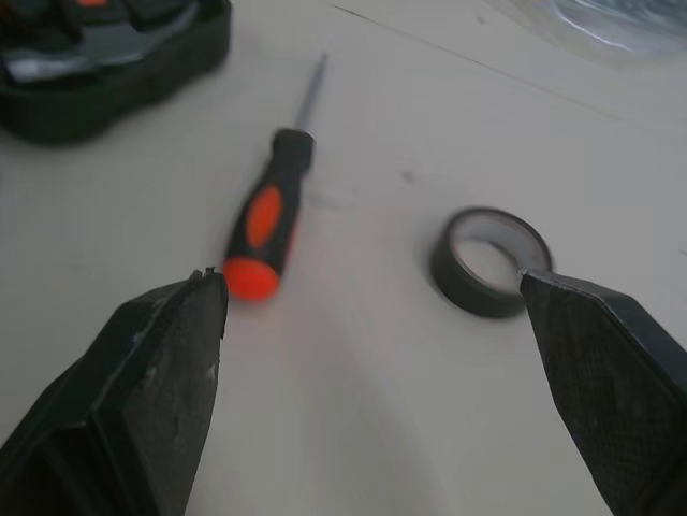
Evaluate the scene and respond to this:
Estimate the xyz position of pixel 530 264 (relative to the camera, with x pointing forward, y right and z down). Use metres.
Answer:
(0.183, 0.081, 0.003)

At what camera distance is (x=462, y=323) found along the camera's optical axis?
16.9 cm

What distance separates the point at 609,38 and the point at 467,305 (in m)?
0.33

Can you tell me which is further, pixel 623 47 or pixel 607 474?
pixel 623 47

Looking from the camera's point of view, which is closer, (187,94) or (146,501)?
(146,501)

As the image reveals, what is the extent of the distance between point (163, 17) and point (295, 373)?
0.658 ft

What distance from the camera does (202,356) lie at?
0.262ft

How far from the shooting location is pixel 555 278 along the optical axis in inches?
3.41

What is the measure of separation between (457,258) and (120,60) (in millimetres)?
180

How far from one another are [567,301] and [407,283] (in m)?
0.10

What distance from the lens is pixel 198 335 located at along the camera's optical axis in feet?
0.25

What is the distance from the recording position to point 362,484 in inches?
4.94

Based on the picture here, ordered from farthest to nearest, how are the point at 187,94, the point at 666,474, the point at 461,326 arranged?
the point at 187,94 → the point at 461,326 → the point at 666,474

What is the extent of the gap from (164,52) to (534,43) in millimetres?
297

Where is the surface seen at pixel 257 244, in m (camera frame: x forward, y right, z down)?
(0.156, -0.032, -0.005)

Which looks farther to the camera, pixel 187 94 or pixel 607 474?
pixel 187 94

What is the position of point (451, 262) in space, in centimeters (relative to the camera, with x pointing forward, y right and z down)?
(17.2, 4.3, 0.2)

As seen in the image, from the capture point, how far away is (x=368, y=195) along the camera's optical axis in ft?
0.68

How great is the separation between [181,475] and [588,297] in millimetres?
74

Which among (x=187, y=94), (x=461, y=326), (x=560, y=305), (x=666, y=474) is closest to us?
(x=666, y=474)

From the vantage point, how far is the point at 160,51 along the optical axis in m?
0.21

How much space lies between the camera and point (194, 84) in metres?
0.24

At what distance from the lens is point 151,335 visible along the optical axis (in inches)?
2.48
